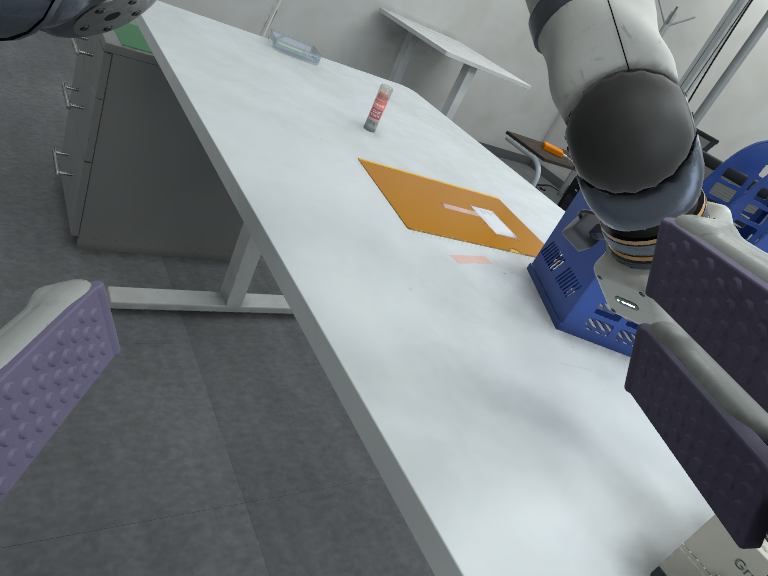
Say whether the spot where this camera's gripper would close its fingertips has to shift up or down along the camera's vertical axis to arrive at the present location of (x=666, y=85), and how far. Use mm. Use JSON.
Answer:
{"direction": "up", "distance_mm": 114}

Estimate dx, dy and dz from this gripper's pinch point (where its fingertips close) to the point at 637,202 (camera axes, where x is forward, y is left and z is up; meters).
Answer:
(0.210, -0.153, 0.057)

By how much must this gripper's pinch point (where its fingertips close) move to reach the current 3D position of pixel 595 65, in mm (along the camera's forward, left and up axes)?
(193, -122, 132)

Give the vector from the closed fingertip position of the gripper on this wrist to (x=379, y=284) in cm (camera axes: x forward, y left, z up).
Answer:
(48.7, 0.4, 0.9)

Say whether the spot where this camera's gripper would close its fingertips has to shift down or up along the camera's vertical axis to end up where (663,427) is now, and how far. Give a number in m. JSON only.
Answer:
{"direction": "down", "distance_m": 0.024}

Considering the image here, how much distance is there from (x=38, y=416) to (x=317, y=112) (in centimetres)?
103.1

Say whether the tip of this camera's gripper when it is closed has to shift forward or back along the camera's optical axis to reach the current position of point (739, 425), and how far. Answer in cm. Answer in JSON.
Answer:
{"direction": "back", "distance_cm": 3.0}

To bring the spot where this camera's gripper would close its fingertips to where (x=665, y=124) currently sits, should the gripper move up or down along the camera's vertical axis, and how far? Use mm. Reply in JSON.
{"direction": "up", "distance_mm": 92}

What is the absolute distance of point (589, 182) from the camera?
0.34 meters

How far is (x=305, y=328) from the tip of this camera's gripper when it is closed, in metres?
0.41

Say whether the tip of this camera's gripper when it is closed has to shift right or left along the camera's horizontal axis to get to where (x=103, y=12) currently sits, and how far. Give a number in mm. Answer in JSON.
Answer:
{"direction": "left", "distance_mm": 194}

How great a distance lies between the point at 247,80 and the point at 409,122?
416mm

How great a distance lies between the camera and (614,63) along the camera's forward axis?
0.32m

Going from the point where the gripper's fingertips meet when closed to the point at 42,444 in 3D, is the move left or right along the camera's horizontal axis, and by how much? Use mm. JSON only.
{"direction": "left", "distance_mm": 61}

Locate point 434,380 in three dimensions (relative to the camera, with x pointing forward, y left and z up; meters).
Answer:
(0.513, -0.046, -0.084)

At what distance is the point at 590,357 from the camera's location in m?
0.69

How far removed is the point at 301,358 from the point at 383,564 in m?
0.64

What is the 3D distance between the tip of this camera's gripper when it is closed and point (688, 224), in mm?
67

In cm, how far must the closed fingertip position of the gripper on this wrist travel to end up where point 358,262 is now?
51.1

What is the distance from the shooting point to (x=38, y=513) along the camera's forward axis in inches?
39.84
